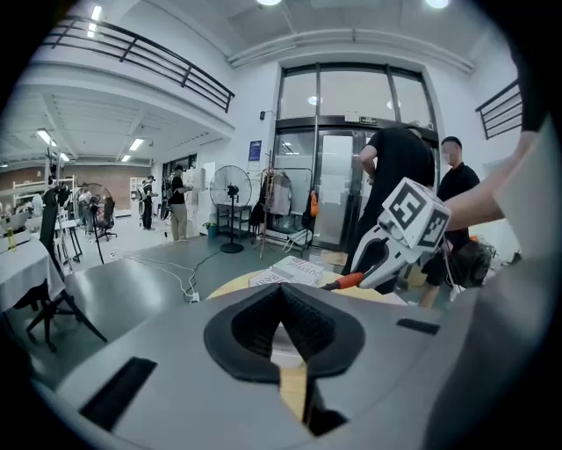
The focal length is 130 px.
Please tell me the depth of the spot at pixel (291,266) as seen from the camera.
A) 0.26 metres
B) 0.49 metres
B) 0.49 metres
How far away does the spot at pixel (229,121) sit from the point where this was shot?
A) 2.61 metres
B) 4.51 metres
A) 2.61 metres
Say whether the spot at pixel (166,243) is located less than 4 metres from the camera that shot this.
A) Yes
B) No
A) Yes
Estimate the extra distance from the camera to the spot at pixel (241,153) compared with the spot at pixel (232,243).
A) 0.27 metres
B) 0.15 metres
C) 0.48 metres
C) 0.48 metres
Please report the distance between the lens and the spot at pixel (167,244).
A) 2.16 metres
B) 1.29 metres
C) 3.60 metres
A) 2.16 metres
